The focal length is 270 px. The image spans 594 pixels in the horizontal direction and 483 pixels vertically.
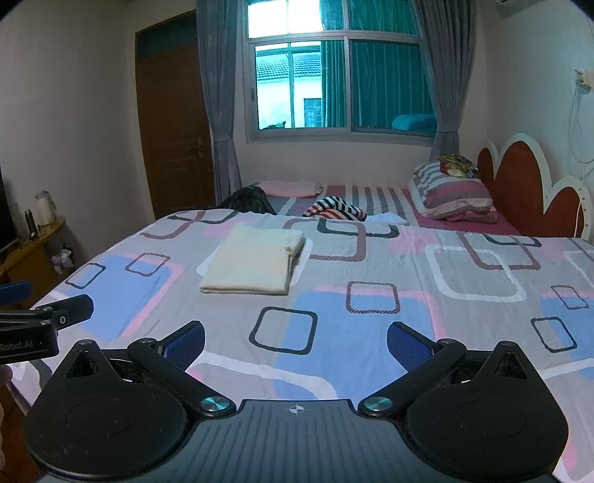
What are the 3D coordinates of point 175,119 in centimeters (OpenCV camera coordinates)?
(-112.9, -129.1, 221.1)

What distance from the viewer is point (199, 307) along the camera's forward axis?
51.7 centimetres

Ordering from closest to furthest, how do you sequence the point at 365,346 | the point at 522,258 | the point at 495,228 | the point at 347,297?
the point at 365,346 → the point at 347,297 → the point at 522,258 → the point at 495,228

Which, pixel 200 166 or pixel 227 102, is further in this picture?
pixel 200 166

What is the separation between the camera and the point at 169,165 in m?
2.436

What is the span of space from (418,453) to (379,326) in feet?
1.467

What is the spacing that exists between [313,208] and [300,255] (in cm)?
75.7

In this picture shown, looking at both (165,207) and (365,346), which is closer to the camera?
(365,346)

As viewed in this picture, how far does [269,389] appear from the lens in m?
0.355

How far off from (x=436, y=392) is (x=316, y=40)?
8.301 ft

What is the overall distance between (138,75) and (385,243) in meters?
2.888

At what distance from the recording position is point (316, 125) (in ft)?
7.231

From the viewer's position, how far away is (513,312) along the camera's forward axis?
44.9 cm

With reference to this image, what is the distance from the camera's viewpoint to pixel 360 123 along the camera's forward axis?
6.831 ft

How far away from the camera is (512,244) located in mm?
705

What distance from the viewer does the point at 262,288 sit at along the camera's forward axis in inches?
21.96

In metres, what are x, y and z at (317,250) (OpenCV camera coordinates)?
(0.060, -0.016, 0.712)

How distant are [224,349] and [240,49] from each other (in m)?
2.449

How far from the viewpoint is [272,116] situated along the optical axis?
2235 mm

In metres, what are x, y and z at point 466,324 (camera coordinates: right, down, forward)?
(0.327, 0.128, 0.445)

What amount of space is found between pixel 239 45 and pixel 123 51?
1.265 meters

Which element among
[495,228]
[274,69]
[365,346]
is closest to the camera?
[365,346]

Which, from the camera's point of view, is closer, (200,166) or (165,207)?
(200,166)
